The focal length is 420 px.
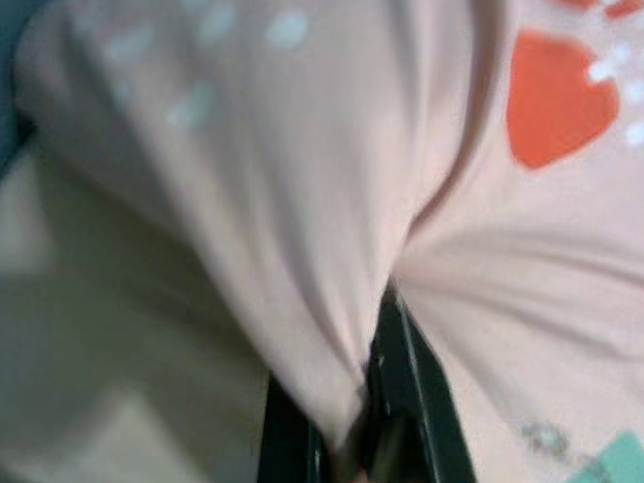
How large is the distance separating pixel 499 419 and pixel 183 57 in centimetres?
11.5

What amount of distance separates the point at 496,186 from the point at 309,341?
2.55 inches

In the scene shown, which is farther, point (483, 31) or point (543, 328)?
point (543, 328)

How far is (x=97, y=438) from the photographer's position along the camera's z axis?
111 millimetres

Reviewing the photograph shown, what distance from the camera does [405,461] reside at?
68mm

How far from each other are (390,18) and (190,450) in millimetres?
115

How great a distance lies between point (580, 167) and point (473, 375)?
0.06 meters

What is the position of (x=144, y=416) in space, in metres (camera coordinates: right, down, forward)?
(-0.048, 0.047, 0.113)

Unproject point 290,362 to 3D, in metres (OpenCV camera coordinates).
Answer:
(-0.005, 0.020, 0.068)

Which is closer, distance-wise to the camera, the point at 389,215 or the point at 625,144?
the point at 389,215

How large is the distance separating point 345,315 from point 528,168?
0.07 metres

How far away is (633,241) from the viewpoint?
114mm

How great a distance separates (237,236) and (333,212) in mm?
16

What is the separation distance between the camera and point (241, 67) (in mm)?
74

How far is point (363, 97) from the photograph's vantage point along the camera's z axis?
7.5 centimetres

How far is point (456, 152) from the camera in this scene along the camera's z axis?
0.10 meters

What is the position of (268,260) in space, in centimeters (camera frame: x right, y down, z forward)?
(-0.9, 0.3, 6.8)

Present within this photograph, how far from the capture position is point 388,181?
75mm

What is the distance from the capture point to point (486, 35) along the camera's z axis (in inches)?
3.65

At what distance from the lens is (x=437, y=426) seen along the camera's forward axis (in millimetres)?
67
